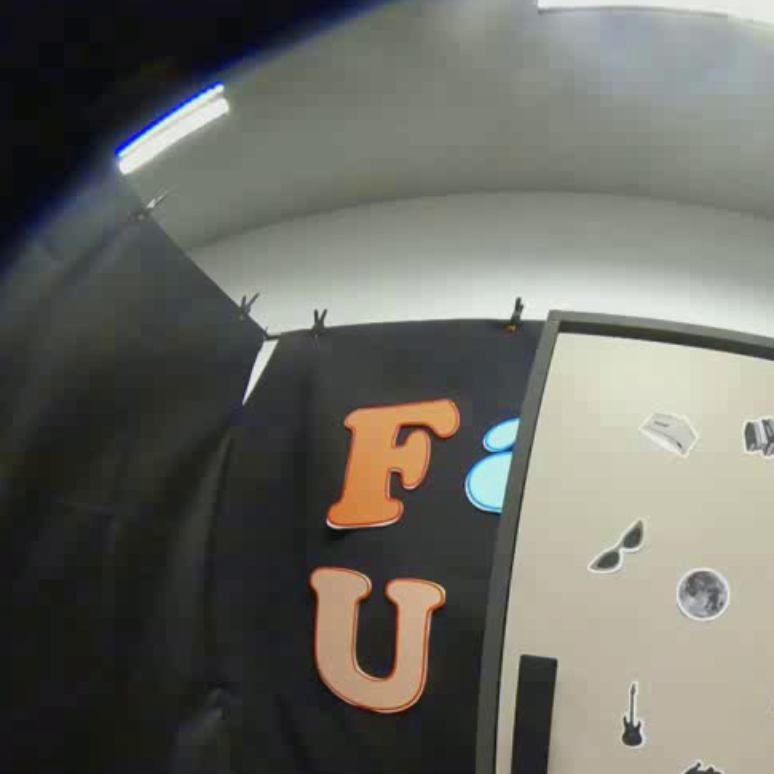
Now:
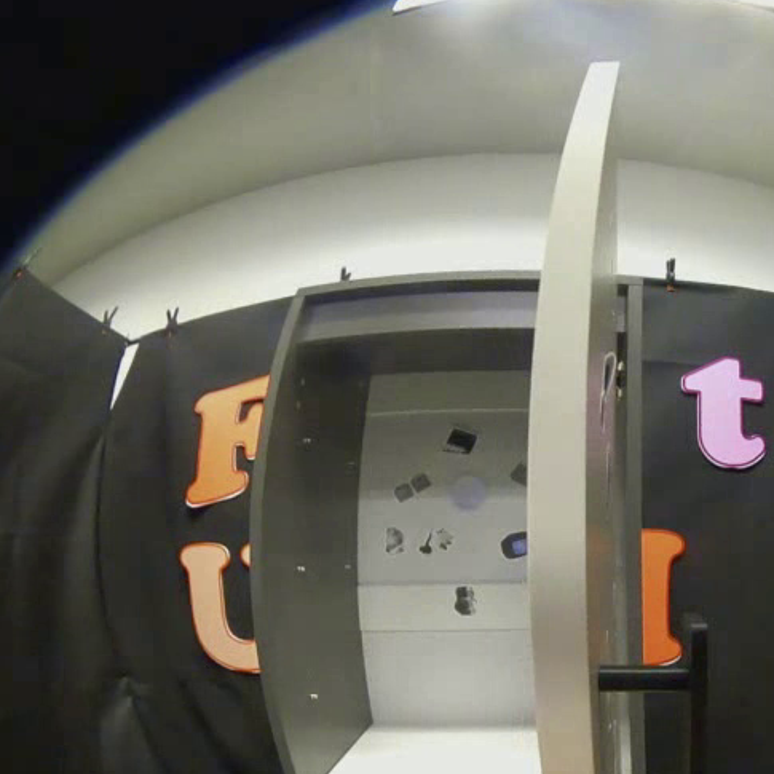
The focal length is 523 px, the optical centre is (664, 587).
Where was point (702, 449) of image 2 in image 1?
out of view
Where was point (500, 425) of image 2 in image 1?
hidden
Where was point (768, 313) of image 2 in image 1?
out of view
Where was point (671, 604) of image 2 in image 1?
out of view
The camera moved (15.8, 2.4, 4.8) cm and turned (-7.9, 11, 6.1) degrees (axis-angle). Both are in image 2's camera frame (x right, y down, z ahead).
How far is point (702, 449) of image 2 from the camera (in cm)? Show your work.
Same point in image 1: out of view, so can't triangulate
Estimated depth ~ 108.5 cm
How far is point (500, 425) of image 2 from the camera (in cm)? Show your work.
Same point in image 1: hidden, so can't triangulate
Estimated depth ~ 71.0 cm
